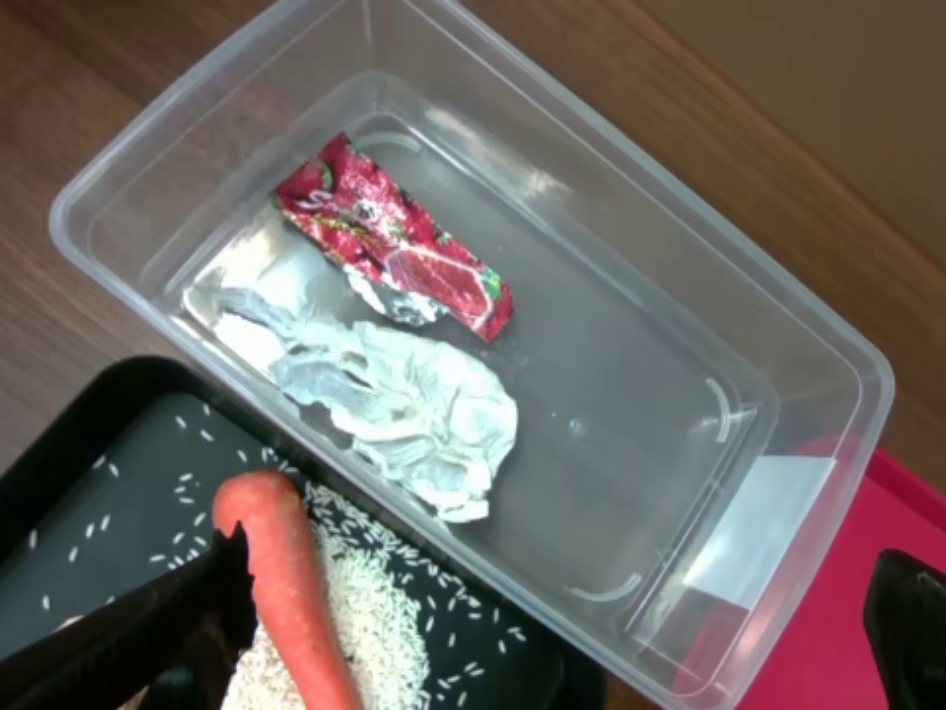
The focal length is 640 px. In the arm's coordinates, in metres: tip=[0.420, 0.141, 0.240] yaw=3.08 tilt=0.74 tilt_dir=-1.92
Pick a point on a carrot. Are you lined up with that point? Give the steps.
Carrot: pixel (255, 499)
Going straight down, the gripper lands at: (455, 541)
Error right in the image ≈ -0.084 m
Error up in the image ≈ 0.016 m
Image right, in the arm's axes = (cos(yaw), sin(yaw)) = (cos(3.08), sin(3.08)) = (-0.998, 0.062)
Image up, in the arm's axes = (-sin(yaw), cos(yaw)) = (-0.062, -0.998)
Move = error right * image right + error up * image up = -0.084 * (-0.998, 0.062) + 0.016 * (-0.062, -0.998) = (0.083, -0.021) m
Goal = tip + move = (0.420, 0.141) + (0.083, -0.021) = (0.503, 0.120) m
Distance to move = sqrt(0.083^2 + (-0.021)^2) = 0.086 m
Lined up (within 0.02 m)? 0.086 >= 0.02, so no
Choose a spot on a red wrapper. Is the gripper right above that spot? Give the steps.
Red wrapper: pixel (343, 200)
Going straight down, the gripper lands at: (455, 541)
Error right in the image ≈ -0.061 m
Error up in the image ≈ 0.175 m
Image right, in the arm's axes = (cos(yaw), sin(yaw)) = (cos(3.08), sin(3.08)) = (-0.998, 0.062)
Image up, in the arm's axes = (-sin(yaw), cos(yaw)) = (-0.062, -0.998)
Move = error right * image right + error up * image up = -0.061 * (-0.998, 0.062) + 0.175 * (-0.062, -0.998) = (0.050, -0.178) m
Goal = tip + move = (0.420, 0.141) + (0.050, -0.178) = (0.470, -0.037) m
Distance to move = sqrt(0.050^2 + (-0.178)^2) = 0.185 m
Lined up (within 0.02 m)? 0.185 >= 0.02, so no
